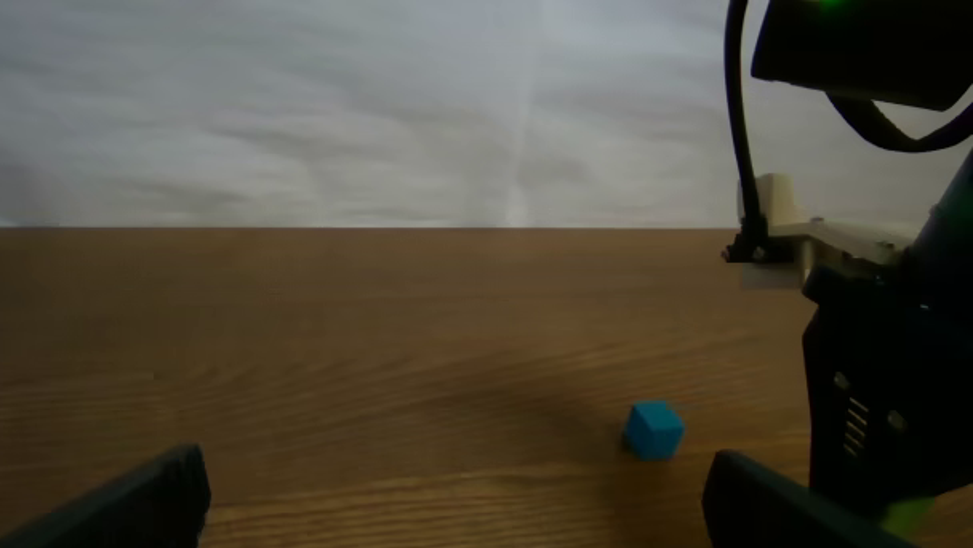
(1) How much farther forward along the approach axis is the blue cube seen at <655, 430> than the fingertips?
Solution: 0.201 m
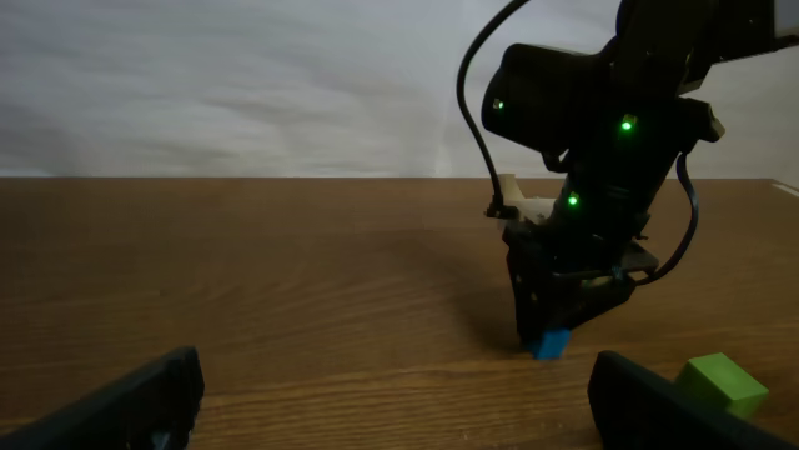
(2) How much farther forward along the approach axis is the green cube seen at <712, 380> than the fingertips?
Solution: 0.070 m
